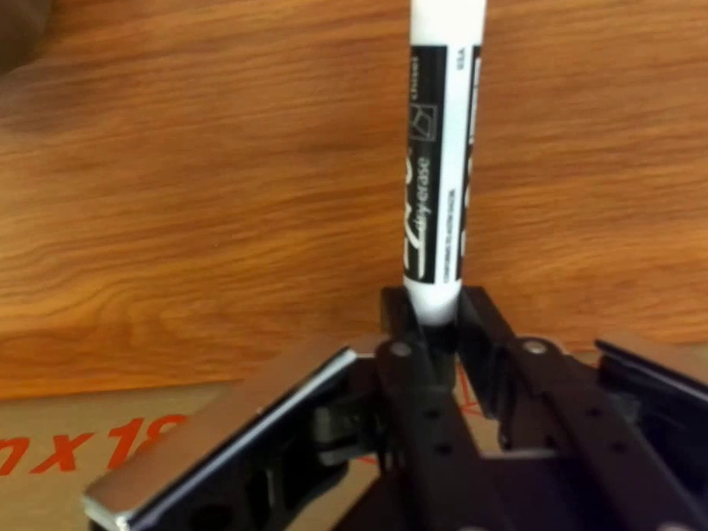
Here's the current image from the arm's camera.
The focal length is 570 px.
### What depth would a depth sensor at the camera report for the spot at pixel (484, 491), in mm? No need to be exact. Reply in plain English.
Somewhere near 80 mm.

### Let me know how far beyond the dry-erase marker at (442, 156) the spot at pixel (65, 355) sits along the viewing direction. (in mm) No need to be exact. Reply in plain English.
I'd say 140 mm.

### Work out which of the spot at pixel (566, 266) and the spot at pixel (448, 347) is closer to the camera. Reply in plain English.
The spot at pixel (448, 347), by the look of it.

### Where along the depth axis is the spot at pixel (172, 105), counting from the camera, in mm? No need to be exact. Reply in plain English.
It's 220 mm away.

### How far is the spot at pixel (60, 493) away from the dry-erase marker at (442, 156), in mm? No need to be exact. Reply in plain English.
Straight line: 221 mm.

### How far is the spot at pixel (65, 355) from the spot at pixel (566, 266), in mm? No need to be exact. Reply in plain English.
240 mm or so.

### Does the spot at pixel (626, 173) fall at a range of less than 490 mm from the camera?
Yes.

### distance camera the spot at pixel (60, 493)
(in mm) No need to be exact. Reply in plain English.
Somewhere near 244 mm.

